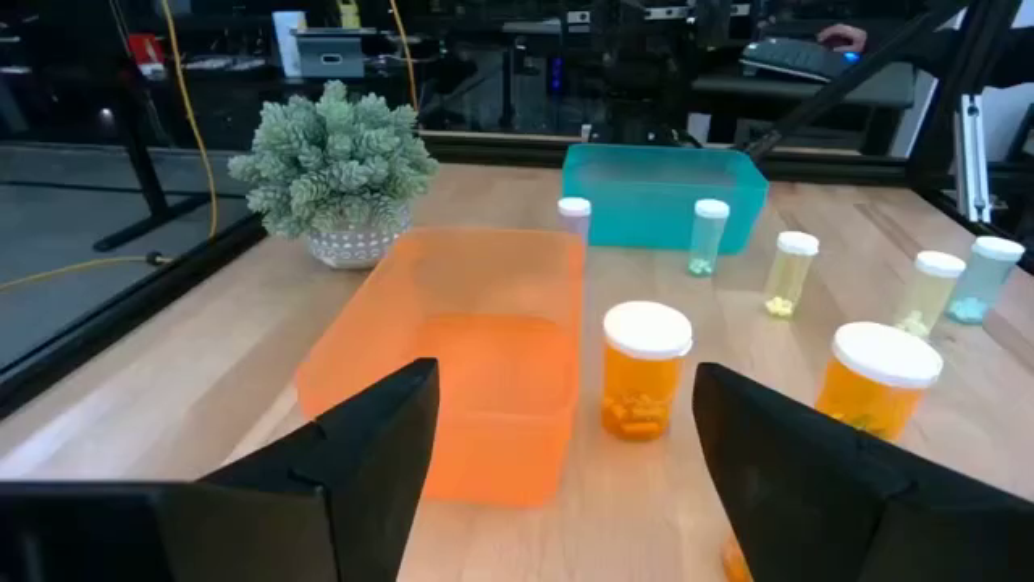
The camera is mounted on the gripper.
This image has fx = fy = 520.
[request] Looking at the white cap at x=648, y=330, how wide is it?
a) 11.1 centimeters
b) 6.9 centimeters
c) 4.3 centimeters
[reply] c
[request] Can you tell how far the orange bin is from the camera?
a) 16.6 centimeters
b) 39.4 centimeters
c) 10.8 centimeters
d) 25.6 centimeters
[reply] b
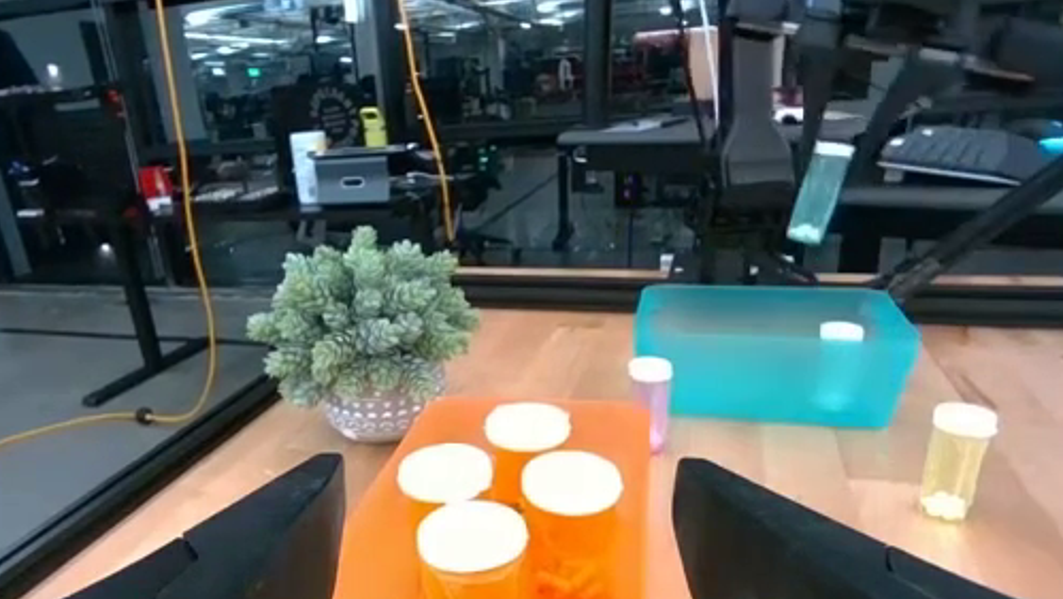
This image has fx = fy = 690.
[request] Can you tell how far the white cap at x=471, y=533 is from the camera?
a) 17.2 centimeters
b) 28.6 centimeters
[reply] b
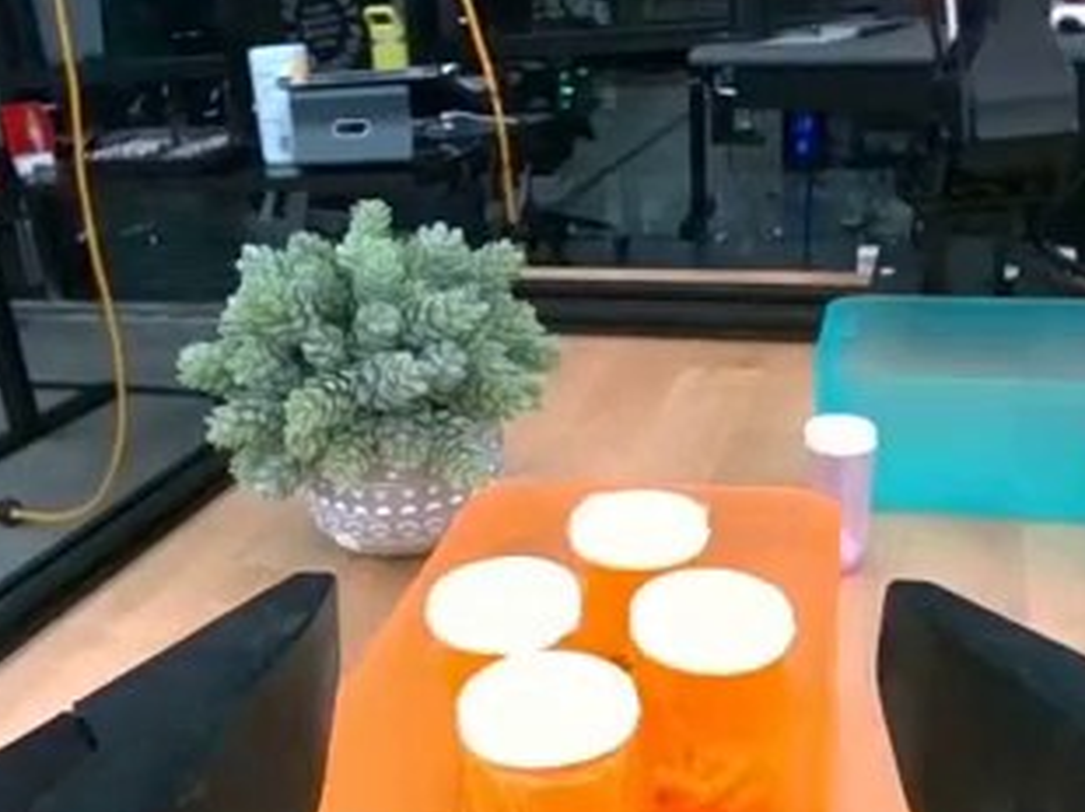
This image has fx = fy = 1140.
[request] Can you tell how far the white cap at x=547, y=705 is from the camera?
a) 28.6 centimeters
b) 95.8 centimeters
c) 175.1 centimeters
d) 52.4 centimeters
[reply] a
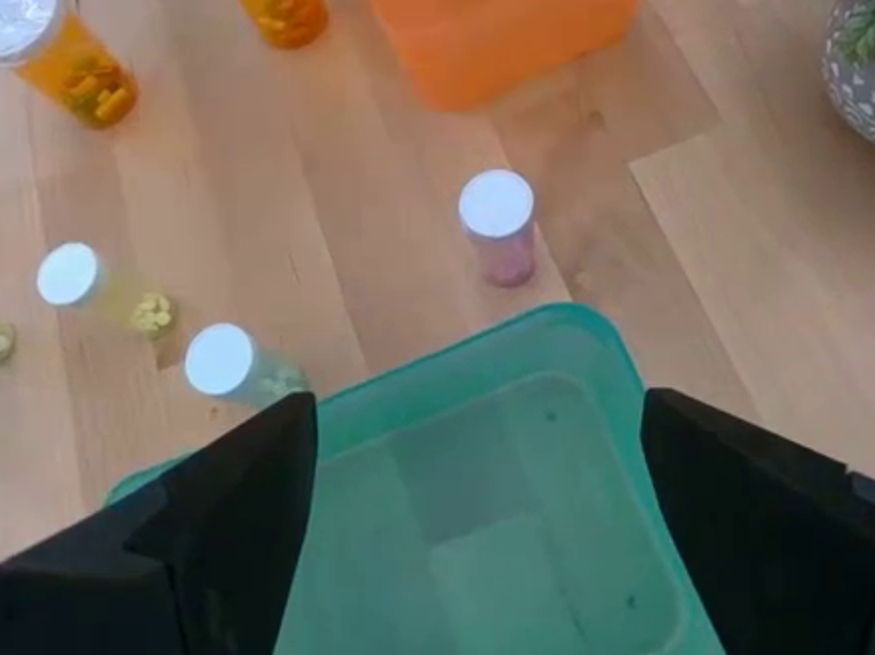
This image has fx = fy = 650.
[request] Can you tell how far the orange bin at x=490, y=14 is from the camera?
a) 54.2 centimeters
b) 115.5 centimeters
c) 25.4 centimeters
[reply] c
